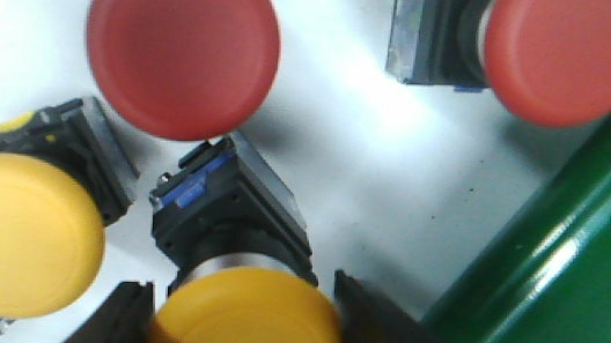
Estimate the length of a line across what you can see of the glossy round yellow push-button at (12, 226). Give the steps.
True span: about 3.7 cm
Opposite edges: (12, 154), (12, 317)
Span in pixels = 317 - 154 = 163 px
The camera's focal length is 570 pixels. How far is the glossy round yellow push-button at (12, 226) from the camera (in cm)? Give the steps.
Distance from the camera = focal length * true span / span in pixels = 570 * 3.7 / 163 = 12.9 cm
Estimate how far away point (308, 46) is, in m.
0.188
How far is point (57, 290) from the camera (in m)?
0.127
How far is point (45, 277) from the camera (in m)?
0.125
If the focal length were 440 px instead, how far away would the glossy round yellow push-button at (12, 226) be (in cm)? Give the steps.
Distance from the camera = focal length * true span / span in pixels = 440 * 3.7 / 163 = 10.0 cm
